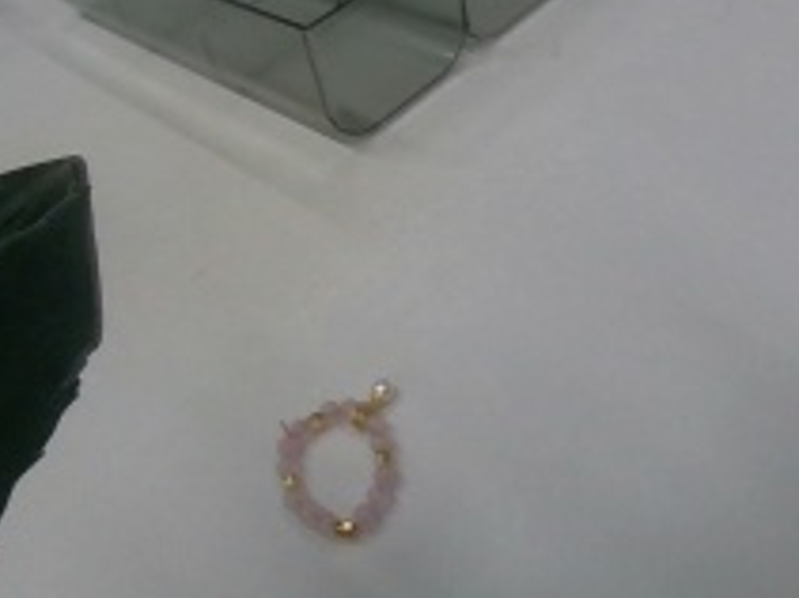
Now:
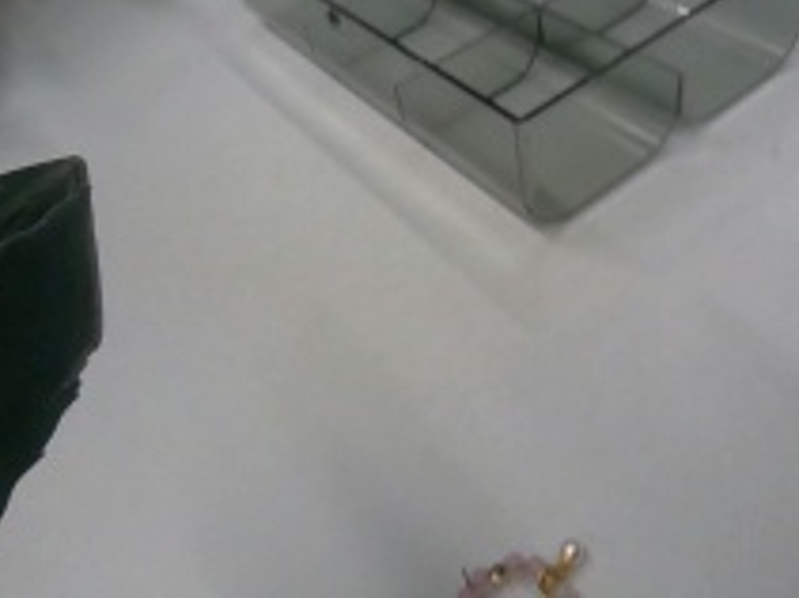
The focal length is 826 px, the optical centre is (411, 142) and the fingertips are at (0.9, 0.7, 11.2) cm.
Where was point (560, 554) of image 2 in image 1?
[371, 392]
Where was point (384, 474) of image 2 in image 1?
[208, 366]
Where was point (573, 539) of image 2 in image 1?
[383, 379]
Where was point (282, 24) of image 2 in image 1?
[98, 11]
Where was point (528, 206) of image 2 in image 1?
[334, 121]
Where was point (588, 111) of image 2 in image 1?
[386, 37]
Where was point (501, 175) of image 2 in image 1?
[307, 99]
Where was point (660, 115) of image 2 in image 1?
[451, 33]
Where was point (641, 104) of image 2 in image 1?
[434, 26]
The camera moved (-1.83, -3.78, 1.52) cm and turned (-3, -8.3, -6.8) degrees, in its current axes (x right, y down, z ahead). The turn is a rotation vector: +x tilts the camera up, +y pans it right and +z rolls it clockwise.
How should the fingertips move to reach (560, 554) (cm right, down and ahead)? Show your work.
Same point in image 1: (371, 392)
Lens distortion: small
With the camera's turn undone = (371, 392) rotated by (3, 8.3, 6.8) degrees = (464, 346)
Parallax in y = 346 − 554 = -208 px
Pixels from centre = 346 − 142 = 204 px
Depth = (focal length × move down − pixels from centre × move ahead) / parallax = (826 × (-3.78) − 204 × 1.52) / (-208) = (-3122.28 − 310.08) / (-208) = -3432.36 / (-208) = 16.5 cm
Right of the camera = (x − centre x) × depth / focal length = (560 − 411) × 16.5 / 826 = 3.0 cm
Down from the camera = (y − centre y) × depth / focal length = (554 − 142) × 16.5 / 826 = 8.2 cm
From the fingertips = (right, down, depth) − fingertips = (3.0, 8.2, 16.5) − (0.9, 0.7, 11.2) = (2.1, 7.5, 5.3) cm
If I closed now, would that point be between the fingertips? no
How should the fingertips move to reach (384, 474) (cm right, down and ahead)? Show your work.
Same point in image 1: (208, 366)
Lens distortion: small
With the camera's turn undone = (208, 366) rotated by (3, 8.3, 6.8) degrees = (311, 297)
Parallax in y = 297 − 474 = -177 px
Pixels from centre = 297 − 142 = 155 px
Depth = (focal length × move down − pixels from centre × move ahead) / parallax = (826 × (-3.78) − 155 × 1.52) / (-177) = (-3122.28 − 235.6) / (-177) = -3357.88 / (-177) = 19.0 cm
Right of the camera = (x − centre x) × depth / focal length = (384 − 411) × 19.0 / 826 = -0.6 cm
Down from the camera = (y − centre y) × depth / focal length = (474 − 142) × 19.0 / 826 = 7.6 cm
From the fingertips = (right, down, depth) − fingertips = (-0.6, 7.6, 19.0) − (0.9, 0.7, 11.2) = (-1.5, 6.9, 7.8) cm
If I closed now, would that point be between the fingertips? no
